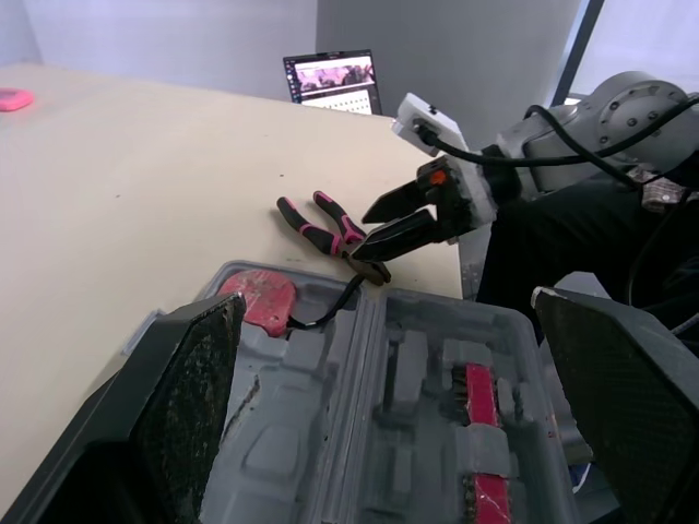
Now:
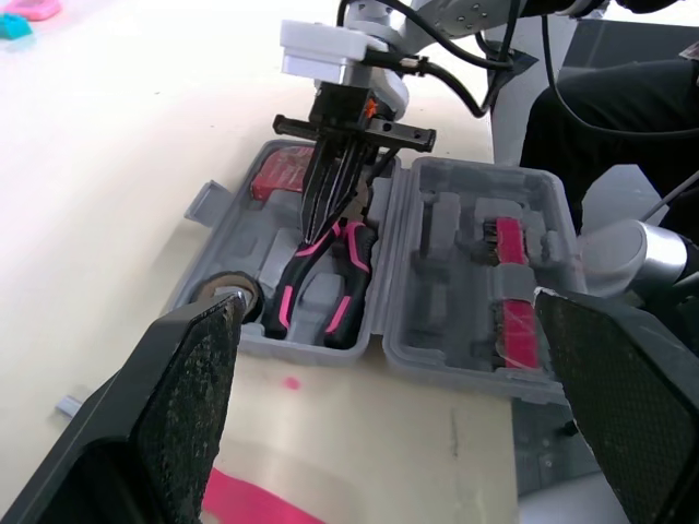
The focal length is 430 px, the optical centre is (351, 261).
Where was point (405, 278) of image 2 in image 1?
[366, 441]
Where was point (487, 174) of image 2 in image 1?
[455, 310]
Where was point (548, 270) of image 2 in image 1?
[522, 430]
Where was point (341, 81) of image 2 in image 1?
moved
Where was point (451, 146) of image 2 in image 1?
[420, 276]
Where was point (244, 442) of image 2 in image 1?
out of view
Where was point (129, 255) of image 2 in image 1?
[49, 395]
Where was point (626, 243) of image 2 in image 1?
hidden
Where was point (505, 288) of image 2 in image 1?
[475, 457]
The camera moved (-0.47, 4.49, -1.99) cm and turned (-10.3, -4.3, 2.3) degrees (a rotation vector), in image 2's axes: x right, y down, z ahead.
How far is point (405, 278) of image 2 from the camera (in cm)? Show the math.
In image 1: (366, 441)
Lens distortion: small
With the camera's turn undone = (366, 441) rotated by (10.3, 4.3, -2.3) degrees = (402, 355)
Shift in y = 355 - 278 = 77 px
Pixels from centre = 355 - 261 = 94 px
Depth = (focal length · move down - pixels from centre · move ahead) / shift = (430 · 4.49 - 94 · (-1.99)) / 77 = (1930.7 - (-187.06)) / 77 = 2117.76 / 77 = 27.5 cm
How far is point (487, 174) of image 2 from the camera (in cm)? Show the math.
In image 1: (455, 310)
Lens distortion: small
With the camera's turn undone = (455, 310) rotated by (10.3, 4.3, -2.3) degrees = (490, 228)
Shift in y = 228 - 174 = 54 px
Pixels from centre = 228 - 261 = -33 px
Depth = (focal length · move down - pixels from centre · move ahead) / shift = (430 · 4.49 - (-33) · (-1.99)) / 54 = (1930.7 - 65.67) / 54 = 1865.03 / 54 = 34.5 cm
